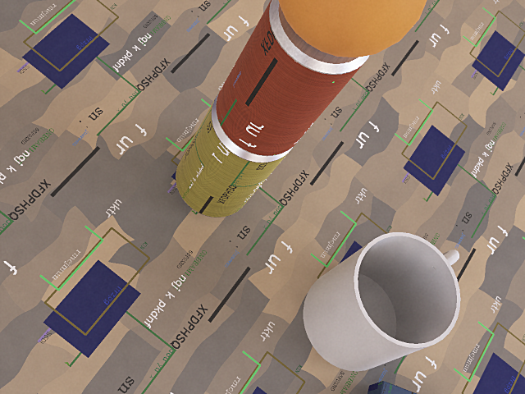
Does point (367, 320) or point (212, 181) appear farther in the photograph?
point (212, 181)

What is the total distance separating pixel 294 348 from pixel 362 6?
33.1cm

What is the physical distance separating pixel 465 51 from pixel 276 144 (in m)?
0.374

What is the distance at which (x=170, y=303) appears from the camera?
0.607 metres

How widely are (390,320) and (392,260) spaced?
6.4 cm

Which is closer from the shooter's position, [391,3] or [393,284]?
[391,3]

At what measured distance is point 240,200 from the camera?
616 millimetres

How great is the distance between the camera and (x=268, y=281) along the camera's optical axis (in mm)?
642

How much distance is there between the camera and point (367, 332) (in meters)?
0.555

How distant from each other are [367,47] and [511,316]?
1.310 ft

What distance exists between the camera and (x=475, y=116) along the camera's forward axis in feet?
2.566

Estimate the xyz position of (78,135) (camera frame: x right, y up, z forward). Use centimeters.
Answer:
(-15.2, 5.1, 63.5)

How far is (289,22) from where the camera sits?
41.2 cm

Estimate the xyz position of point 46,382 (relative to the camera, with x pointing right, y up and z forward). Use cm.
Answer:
(-15.6, -13.3, 55.6)

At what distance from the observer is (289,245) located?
660 mm

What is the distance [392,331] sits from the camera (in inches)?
25.88
